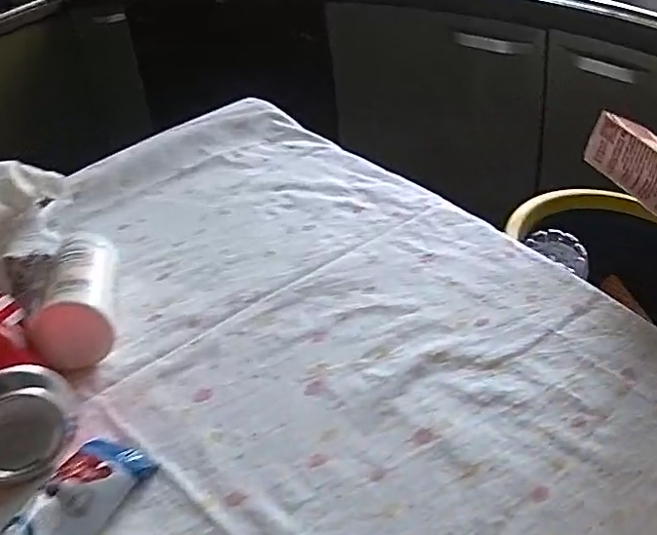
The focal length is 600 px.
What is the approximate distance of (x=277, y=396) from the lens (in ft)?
0.935

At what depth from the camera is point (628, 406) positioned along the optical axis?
0.268m

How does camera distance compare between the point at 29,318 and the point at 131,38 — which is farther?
the point at 131,38

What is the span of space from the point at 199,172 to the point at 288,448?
0.985ft

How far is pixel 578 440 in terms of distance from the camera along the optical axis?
253 mm

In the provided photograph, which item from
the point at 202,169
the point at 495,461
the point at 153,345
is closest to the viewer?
the point at 495,461

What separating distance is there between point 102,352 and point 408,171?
83.9cm

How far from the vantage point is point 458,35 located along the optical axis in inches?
33.61

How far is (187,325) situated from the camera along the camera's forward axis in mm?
331

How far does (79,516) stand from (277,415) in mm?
103

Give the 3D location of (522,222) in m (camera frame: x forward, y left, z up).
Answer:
(0.490, -0.164, 0.042)

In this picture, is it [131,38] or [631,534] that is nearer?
[631,534]

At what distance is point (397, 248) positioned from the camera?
384 millimetres

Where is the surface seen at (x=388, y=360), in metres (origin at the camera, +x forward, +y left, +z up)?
(0.302, -0.031, -0.046)

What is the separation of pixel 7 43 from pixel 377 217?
1374mm

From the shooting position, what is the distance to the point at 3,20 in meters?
1.311

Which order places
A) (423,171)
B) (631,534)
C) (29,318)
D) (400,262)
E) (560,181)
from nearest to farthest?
(631,534) → (29,318) → (400,262) → (560,181) → (423,171)

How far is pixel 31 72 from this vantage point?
1419 millimetres

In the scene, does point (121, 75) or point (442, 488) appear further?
point (121, 75)

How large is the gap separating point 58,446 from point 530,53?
0.800 meters

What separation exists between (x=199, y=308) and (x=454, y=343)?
0.480 ft

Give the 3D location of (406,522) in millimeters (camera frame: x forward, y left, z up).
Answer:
(224, -34, -100)

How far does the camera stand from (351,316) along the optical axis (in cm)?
33.2
